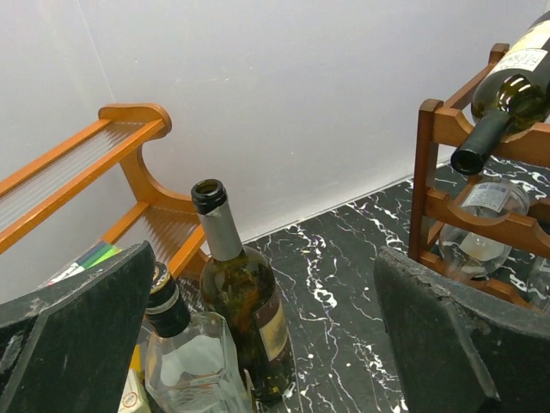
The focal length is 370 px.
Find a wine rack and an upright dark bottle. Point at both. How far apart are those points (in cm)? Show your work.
Wine rack: pixel (502, 225), depth ≈ 41.3 cm
Upright dark bottle: pixel (244, 297), depth ≈ 34.2 cm
Difference in the image plane ≈ 29.1 cm
Depth difference = 41.3 - 34.2 = 7.1 cm
Total distance = √(difference in the image plane² + depth difference²) = √(29.1² + 7.1²) = 30.0 cm
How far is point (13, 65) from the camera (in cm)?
45.3
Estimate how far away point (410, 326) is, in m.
0.113
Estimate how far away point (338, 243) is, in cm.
63.8
